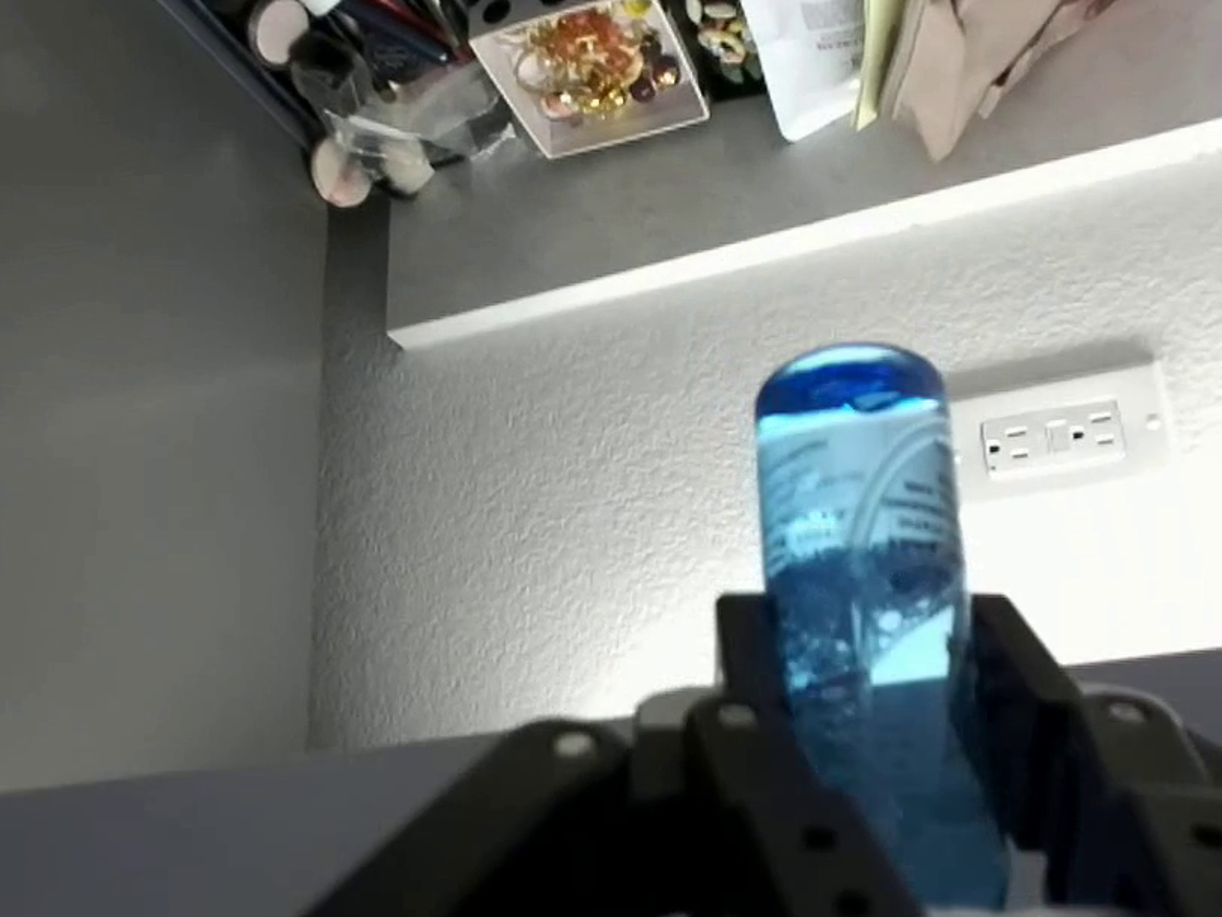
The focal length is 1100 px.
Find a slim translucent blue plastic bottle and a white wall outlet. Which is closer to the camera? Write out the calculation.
Slim translucent blue plastic bottle: pixel (861, 497), depth ≈ 15.3 cm
White wall outlet: pixel (1054, 443), depth ≈ 56.5 cm
Depths: 15.3 < 56.5
Closer to the camera: slim translucent blue plastic bottle
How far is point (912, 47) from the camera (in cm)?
49.2
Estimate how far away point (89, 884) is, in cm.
31.3
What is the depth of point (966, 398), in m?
0.589
